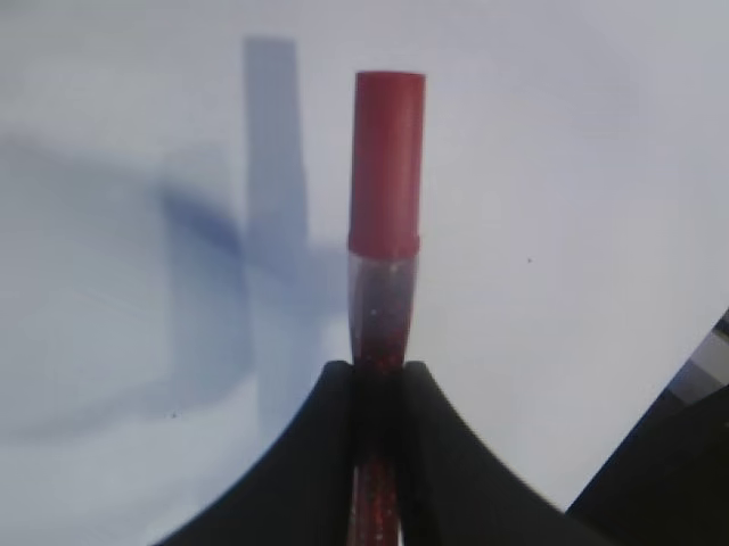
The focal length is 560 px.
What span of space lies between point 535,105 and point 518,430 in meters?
0.102

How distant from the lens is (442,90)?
0.140 m

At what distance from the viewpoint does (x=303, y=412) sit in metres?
0.095

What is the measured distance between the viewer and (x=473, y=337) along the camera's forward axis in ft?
0.543

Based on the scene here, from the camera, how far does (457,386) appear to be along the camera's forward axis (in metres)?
0.169

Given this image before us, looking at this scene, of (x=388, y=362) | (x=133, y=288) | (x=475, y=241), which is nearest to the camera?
(x=388, y=362)

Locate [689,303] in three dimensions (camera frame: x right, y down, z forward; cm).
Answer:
(10.8, 1.6, 18.9)

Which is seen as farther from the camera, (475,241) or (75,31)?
(475,241)

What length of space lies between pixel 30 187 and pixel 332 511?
0.311ft

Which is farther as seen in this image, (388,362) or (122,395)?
(122,395)

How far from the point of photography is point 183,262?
133 millimetres

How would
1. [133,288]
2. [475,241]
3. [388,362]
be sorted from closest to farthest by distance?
[388,362]
[133,288]
[475,241]

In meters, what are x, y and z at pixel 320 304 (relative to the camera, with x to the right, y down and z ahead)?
(-0.012, 0.013, 0.147)

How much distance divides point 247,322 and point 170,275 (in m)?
0.022

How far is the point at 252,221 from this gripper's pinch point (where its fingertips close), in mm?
51

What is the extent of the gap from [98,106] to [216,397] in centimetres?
7.6

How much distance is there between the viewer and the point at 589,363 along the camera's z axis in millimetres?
183

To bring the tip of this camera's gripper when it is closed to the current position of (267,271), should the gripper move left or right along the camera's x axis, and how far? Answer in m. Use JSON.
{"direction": "left", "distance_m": 0.027}

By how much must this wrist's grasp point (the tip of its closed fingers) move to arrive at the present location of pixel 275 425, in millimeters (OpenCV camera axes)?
(-27, 15, 33)

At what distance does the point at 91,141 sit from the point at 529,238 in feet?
0.375

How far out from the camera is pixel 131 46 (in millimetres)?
117

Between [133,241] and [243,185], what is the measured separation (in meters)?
0.028

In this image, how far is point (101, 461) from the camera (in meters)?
0.142

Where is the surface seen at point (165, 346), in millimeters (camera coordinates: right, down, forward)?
(-49, 23, 138)

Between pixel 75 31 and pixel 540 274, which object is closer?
pixel 75 31

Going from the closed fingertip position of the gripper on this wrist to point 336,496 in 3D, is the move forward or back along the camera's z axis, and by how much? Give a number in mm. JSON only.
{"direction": "back", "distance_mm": 46}

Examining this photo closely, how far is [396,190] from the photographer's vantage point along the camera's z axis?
98mm
